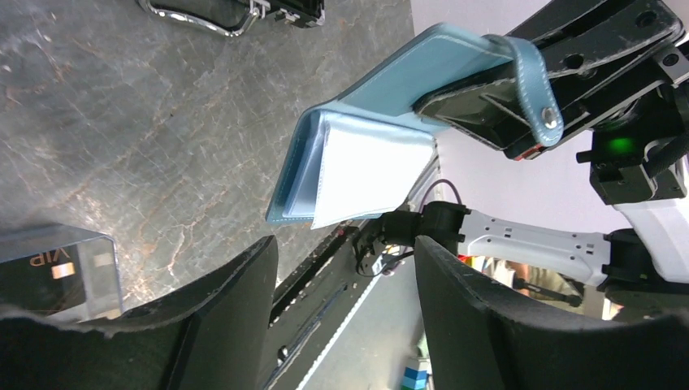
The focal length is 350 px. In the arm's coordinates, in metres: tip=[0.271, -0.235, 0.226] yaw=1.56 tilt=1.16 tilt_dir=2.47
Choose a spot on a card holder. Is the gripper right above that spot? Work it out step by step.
Card holder: at (357, 146)
Going straight down, the gripper lands at: (119, 209)
Offset right in the image ~ 0.045 m
Offset up in the image ~ 0.043 m
Image right, in the arm's axes = (cos(yaw), sin(yaw)) = (cos(1.56), sin(1.56)) = (0.011, 1.000)
Image up, in the arm's axes = (-sin(yaw), cos(yaw)) = (-1.000, 0.011)
Move = offset right * image right + offset up * image up = 0.045 * (0.011, 1.000) + 0.043 * (-1.000, 0.011) = (-0.043, 0.045) m
Goal = tip + move = (0.271, -0.235) + (-0.043, 0.045) = (0.228, -0.190) m
Distance to move = sqrt((-0.043)**2 + 0.045**2) = 0.062 m
Lined up (within 0.02 m)? 0.062 >= 0.02, so no
